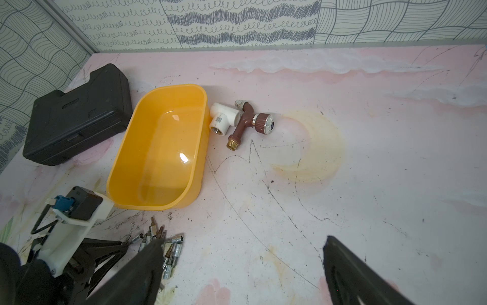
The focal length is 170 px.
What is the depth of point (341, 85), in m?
0.38
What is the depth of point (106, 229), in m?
0.34
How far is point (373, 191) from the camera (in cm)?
27.8
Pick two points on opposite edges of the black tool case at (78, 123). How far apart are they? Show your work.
True size ~ 15.9 cm
Edges: (63, 92), (90, 147)
Size in pixels = sqrt((90 - 63)**2 + (147 - 92)**2) = 61 px
